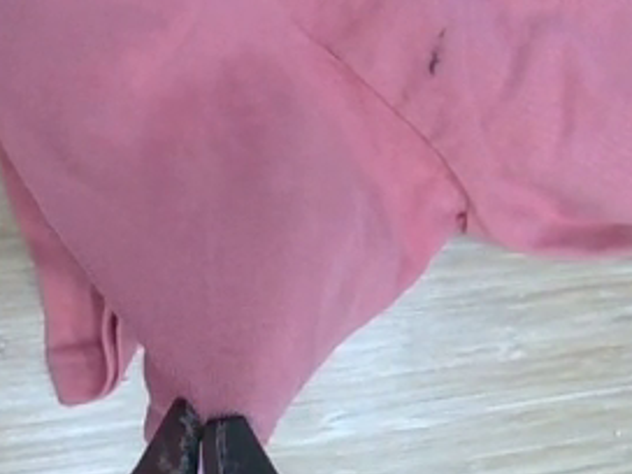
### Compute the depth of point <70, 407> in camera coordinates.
30.8 cm.

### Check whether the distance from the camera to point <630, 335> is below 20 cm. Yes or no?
No.

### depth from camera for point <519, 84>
31.4 cm.

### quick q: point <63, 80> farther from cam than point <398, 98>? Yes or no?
No.

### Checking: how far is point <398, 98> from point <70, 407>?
15.2 cm.

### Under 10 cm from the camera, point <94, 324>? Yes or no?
No.

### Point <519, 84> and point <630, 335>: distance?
12.9 cm.

